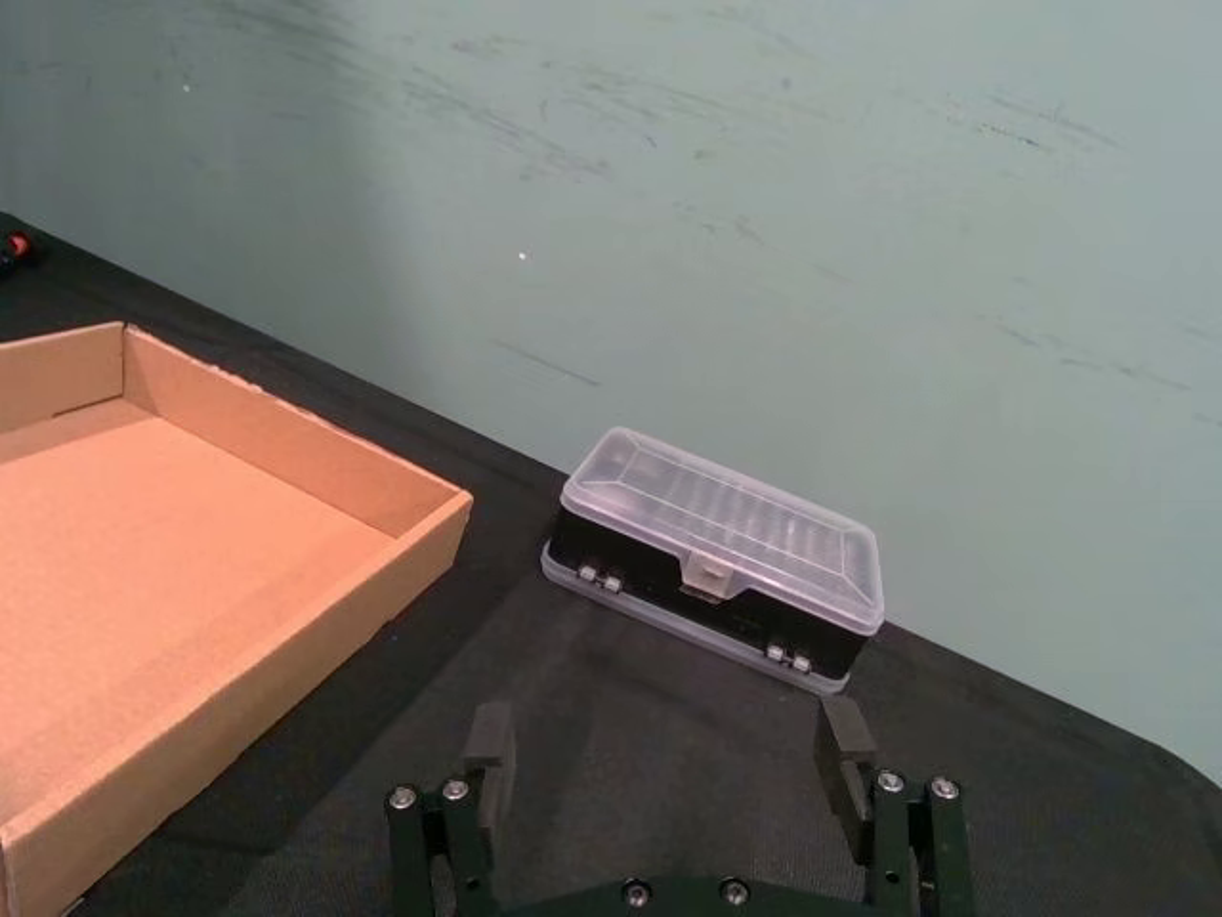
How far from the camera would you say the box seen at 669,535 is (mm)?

340 mm

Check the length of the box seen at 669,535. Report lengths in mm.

151 mm

